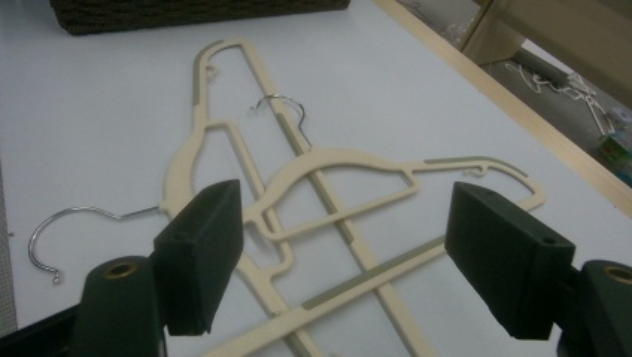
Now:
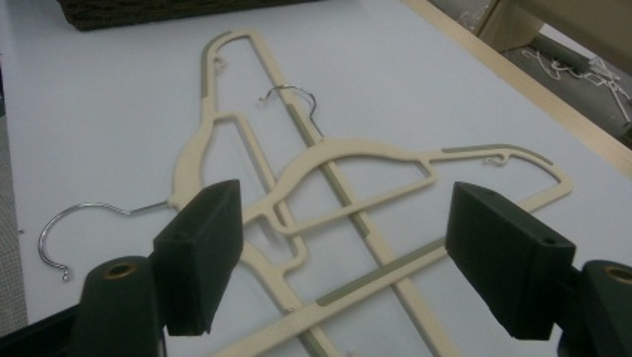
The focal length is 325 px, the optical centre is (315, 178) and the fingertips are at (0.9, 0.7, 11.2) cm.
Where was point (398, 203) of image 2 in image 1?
[382, 211]
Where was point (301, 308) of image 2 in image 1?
[287, 311]
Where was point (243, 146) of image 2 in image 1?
[234, 154]
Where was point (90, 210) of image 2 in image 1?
[81, 214]
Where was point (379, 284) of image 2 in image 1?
[362, 289]
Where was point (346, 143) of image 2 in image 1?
[333, 152]
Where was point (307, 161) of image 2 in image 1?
[296, 169]
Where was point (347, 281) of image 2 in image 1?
[332, 285]
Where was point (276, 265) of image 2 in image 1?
[264, 270]
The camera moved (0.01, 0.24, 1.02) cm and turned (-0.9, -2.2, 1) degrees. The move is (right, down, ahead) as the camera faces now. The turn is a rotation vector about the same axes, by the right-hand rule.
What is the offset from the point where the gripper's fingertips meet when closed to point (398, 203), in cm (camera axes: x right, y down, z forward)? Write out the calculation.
Match in image 1: (382, 211)
Lens distortion: small
Corrected for the turn = (382, 211) rotated by (0.9, 2.2, -1) degrees = (396, 205)
Parallax in x = 396 - 398 = -2 px, too small to triangulate
Estimated depth ≈ 26.4 cm
Right of the camera = (x - centre x) · depth / focal length = (398 - 315) · 26.4 / 325 = 6.7 cm
Down from the camera = (y - centre y) · depth / focal length = (203 - 178) · 26.4 / 325 = 2.0 cm
From the fingertips = (right, down, depth) - fingertips = (6.7, 2.0, 26.4) - (0.9, 0.7, 11.2) = (5.8, 1.3, 15.2) cm
Would the fingertips close on that exact spot? no
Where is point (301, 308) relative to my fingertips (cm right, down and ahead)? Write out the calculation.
Match in image 1: (287, 311)
Lens distortion: small
Corrected for the turn = (287, 311) rotated by (0.9, 2.2, -1) degrees = (302, 305)
Parallax in y = 305 - 308 = -3 px, too small to triangulate
Estimated depth ≈ 20.0 cm
Right of the camera = (x - centre x) · depth / focal length = (301 - 315) · 20.0 / 325 = -0.9 cm
Down from the camera = (y - centre y) · depth / focal length = (308 - 178) · 20.0 / 325 = 8.0 cm
From the fingertips = (right, down, depth) - fingertips = (-0.9, 8.0, 20.0) - (0.9, 0.7, 11.2) = (-1.8, 7.3, 8.8) cm
Would the fingertips close on that exact spot? no
